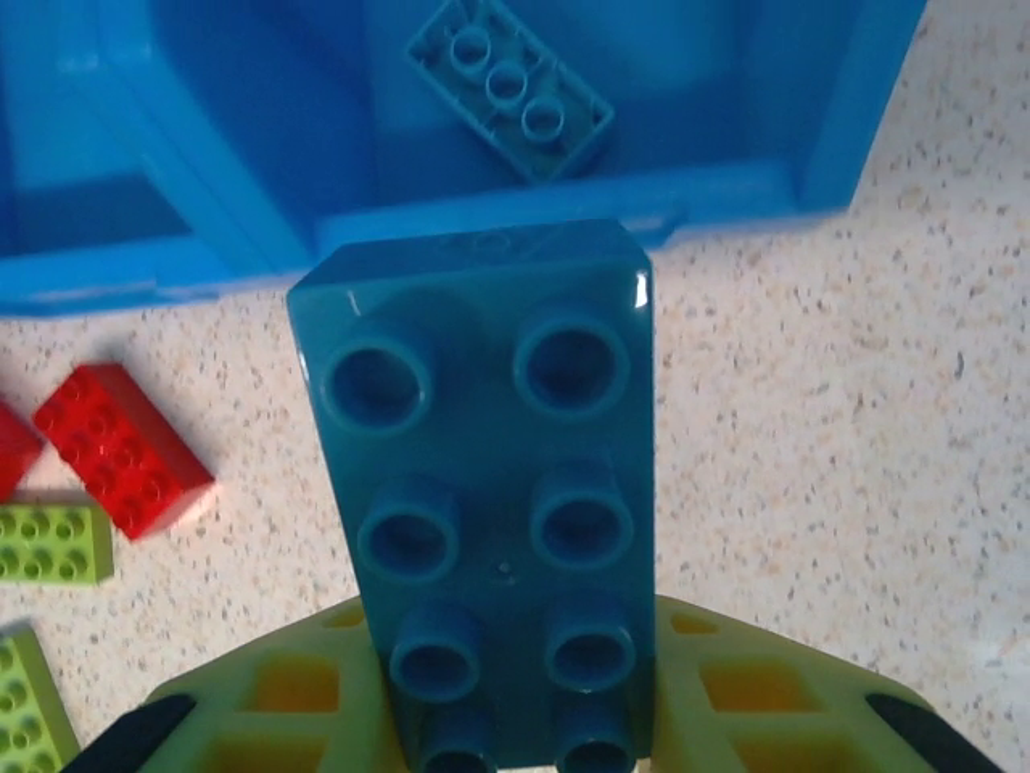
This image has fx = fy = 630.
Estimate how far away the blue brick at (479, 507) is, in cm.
6.7
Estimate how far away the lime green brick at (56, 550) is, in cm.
25.7
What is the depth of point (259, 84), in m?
0.155
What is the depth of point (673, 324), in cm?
21.5
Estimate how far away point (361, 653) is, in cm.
7.2
